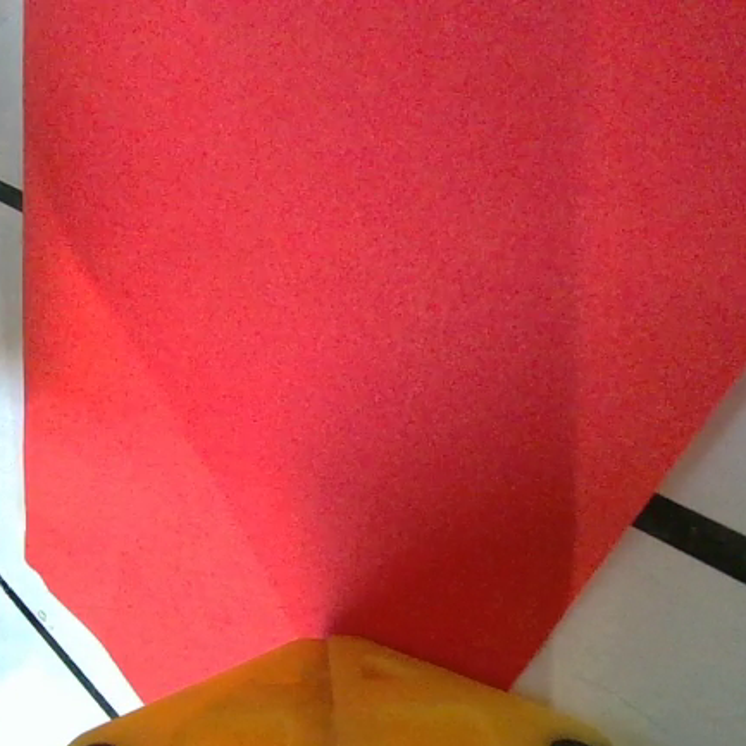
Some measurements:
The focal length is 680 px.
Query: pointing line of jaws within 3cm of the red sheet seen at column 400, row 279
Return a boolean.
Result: False
